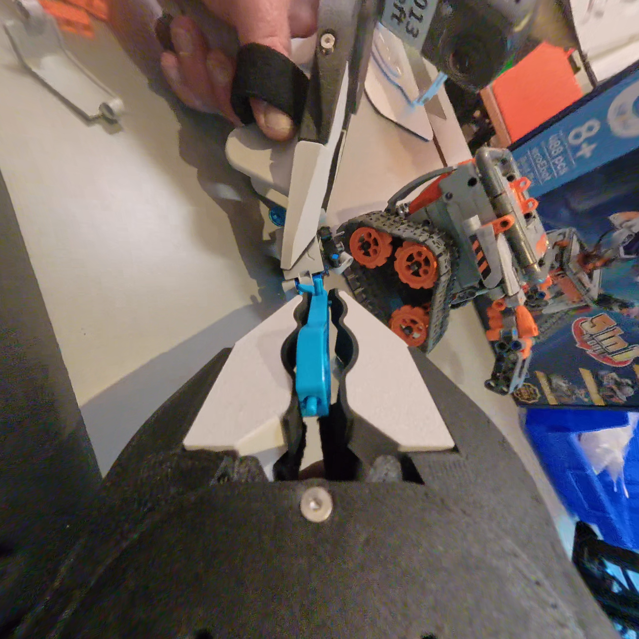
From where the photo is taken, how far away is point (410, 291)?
0.24 metres

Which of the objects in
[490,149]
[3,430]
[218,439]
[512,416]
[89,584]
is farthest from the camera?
[512,416]

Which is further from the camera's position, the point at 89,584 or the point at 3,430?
the point at 3,430

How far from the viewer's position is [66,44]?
14.5 cm

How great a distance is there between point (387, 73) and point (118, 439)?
513 millimetres

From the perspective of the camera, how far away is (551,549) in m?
0.05

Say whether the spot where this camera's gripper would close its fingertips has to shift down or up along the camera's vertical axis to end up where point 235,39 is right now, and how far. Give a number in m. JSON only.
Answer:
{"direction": "up", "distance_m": 0.139}

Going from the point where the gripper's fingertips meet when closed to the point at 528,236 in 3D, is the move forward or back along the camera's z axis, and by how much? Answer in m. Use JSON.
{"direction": "forward", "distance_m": 0.027}

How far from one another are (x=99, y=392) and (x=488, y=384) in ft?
0.75

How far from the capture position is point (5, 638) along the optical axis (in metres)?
0.08

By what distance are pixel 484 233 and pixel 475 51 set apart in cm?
9.7

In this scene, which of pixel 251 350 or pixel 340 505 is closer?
pixel 340 505

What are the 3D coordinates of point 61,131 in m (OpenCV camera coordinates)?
(-0.129, -0.094, 0.134)

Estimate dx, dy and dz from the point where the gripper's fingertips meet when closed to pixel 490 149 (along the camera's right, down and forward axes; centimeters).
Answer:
(11.1, -9.6, 2.2)

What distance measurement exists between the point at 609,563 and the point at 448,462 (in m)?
0.68

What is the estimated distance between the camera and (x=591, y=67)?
245 mm

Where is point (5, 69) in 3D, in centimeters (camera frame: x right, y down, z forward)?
(-14.8, -11.8, 12.7)

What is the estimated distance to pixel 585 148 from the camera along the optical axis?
0.26 metres

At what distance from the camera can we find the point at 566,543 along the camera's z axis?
363mm

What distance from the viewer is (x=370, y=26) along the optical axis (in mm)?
140

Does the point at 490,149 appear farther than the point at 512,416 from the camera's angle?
No

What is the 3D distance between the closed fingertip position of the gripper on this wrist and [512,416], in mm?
366

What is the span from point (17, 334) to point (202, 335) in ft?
0.23

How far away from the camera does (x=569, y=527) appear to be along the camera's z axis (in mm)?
384

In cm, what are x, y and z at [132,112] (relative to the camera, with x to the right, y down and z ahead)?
(-11.0, -12.2, 15.8)

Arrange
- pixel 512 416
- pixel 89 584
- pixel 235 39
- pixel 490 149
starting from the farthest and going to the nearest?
1. pixel 512 416
2. pixel 490 149
3. pixel 235 39
4. pixel 89 584

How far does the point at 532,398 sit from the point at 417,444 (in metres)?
0.40
